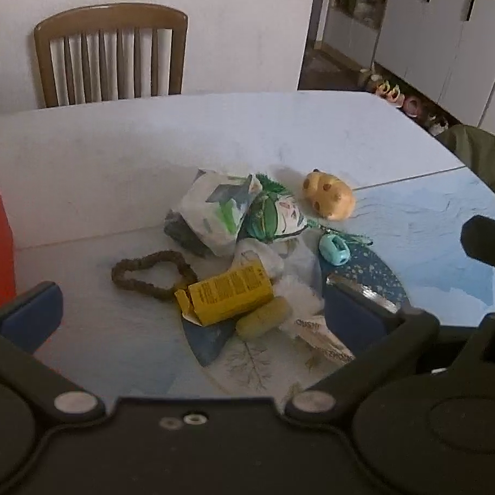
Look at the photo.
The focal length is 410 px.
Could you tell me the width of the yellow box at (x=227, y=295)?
Something like 39 millimeters.
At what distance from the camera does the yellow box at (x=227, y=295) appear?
Roughly 336 millimeters from the viewpoint.
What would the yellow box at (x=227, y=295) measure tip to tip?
Probably 80 millimeters.
